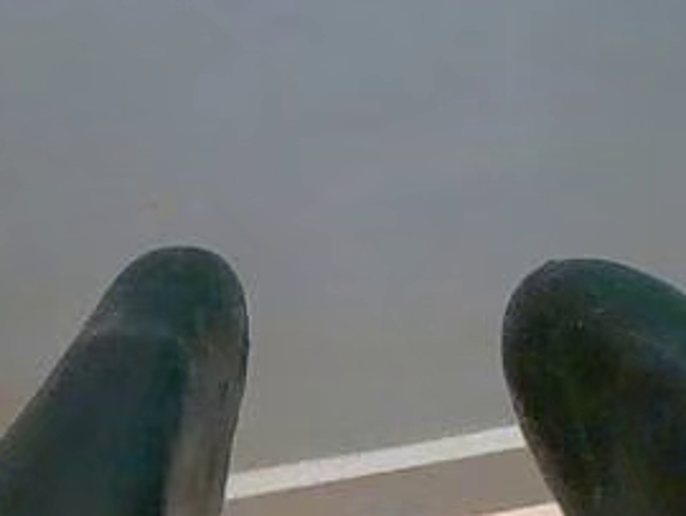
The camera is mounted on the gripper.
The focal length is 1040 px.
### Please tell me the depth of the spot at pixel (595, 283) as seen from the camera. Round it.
4 inches

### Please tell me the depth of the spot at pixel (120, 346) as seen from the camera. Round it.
3 inches

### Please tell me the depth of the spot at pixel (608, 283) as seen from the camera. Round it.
4 inches

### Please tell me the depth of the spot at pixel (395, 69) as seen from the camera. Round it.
22 inches

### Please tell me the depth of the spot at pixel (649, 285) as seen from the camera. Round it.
4 inches

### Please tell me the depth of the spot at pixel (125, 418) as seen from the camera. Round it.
3 inches

